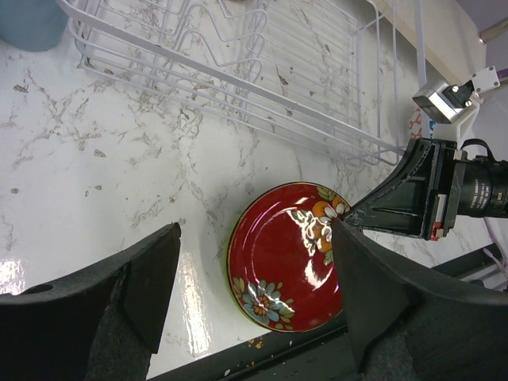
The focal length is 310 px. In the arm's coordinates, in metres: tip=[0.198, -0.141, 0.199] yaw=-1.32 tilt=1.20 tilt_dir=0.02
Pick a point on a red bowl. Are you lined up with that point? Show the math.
Red bowl: pixel (281, 269)
Where the gripper would land if lowered straight down: (162, 254)
Gap right in the picture ≈ 0.124 m
Gap up in the picture ≈ -0.015 m
Picture right, in the arm's axes = (cos(yaw), sin(yaw)) = (cos(-1.32), sin(-1.32)) = (0.248, -0.969)
Picture up, in the arm's axes = (-sin(yaw), cos(yaw)) = (0.969, 0.248)
Move = gap right × picture right + gap up × picture up = 0.124 × (0.248, -0.969) + (-0.015) × (0.969, 0.248) = (0.016, -0.124) m
Goal = tip + move = (0.198, -0.141) + (0.016, -0.124) = (0.214, -0.265) m
Distance to move = √(0.016² + (-0.124)²) = 0.125 m
Lined up (within 0.02 m)? 0.125 ≥ 0.02, so no
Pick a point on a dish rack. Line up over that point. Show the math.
Dish rack: pixel (274, 67)
Where the gripper would land if lowered straight down: (162, 254)
Gap right in the picture ≈ 0.134 m
Gap up in the picture ≈ 0.260 m
Picture right, in the arm's axes = (cos(yaw), sin(yaw)) = (cos(-1.32), sin(-1.32)) = (0.248, -0.969)
Picture up, in the arm's axes = (-sin(yaw), cos(yaw)) = (0.969, 0.248)
Move = gap right × picture right + gap up × picture up = 0.134 × (0.248, -0.969) + 0.260 × (0.969, 0.248) = (0.285, -0.065) m
Goal = tip + move = (0.198, -0.141) + (0.285, -0.065) = (0.483, -0.206) m
Distance to move = √(0.285² + (-0.065)²) = 0.292 m
Lined up to begin with (within 0.02 m)? 0.292 ≥ 0.02, so no
